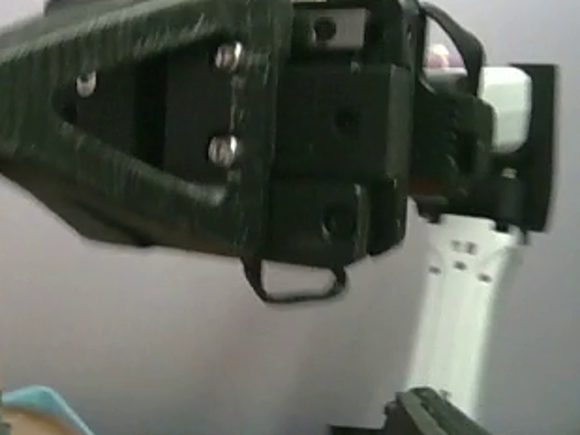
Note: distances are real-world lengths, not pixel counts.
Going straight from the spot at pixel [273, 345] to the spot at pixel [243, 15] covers 0.703 m.
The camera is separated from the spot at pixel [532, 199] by 0.527 m.
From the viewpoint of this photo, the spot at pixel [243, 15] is 0.157 m away.
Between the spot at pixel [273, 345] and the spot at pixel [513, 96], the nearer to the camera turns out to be the spot at pixel [513, 96].
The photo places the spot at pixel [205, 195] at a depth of 0.154 m.
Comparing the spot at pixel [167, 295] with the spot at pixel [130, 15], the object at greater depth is the spot at pixel [167, 295].
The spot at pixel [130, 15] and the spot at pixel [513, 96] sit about 0.386 m from each other.
